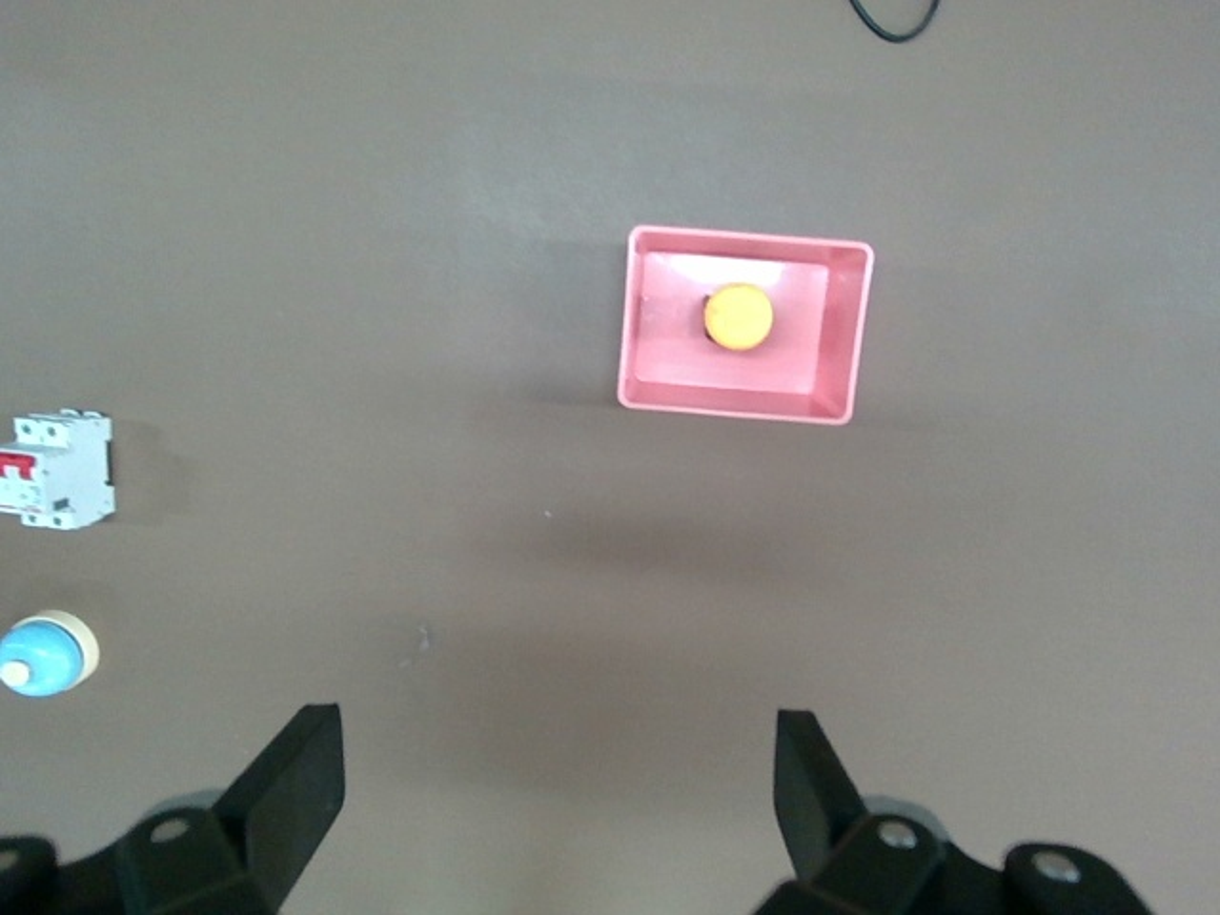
### Measured from the camera, what are the coordinates of the white breaker along x right, y down, z forward? Please use cm.
(-38.0, 0.1, 49.8)

### Locate the yellow button in 3D relative to the camera. Output x, y, z in cm, where the axes are x right, y down, z forward.
(7.2, -8.4, 42.8)

